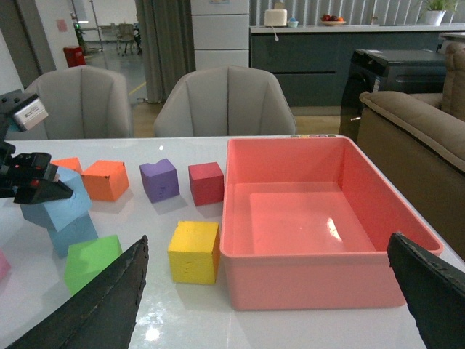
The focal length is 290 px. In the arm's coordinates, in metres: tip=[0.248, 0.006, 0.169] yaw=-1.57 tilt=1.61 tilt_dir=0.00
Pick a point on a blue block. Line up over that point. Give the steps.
Blue block: at (80, 230)
Where the gripper would land: below the picture
Gap right in the picture ~ -0.252 m
Gap up in the picture ~ 0.281 m
Picture right, in the arm's axes = (cos(yaw), sin(yaw)) = (cos(-1.57), sin(-1.57)) = (0.001, -1.000)
Picture up, in the arm's axes = (-sin(yaw), cos(yaw)) = (1.000, 0.001)
Move = gap right * picture right + gap up * picture up = -0.252 * (0.001, -1.000) + 0.281 * (1.000, 0.001) = (0.281, 0.252) m
New position = tip + move = (0.248, 0.006) + (0.281, 0.252) = (0.529, 0.258) m
Length of the move = sqrt(0.281**2 + 0.252**2) = 0.377 m
Already lined up (within 0.02 m)? 0.377 >= 0.02, so no
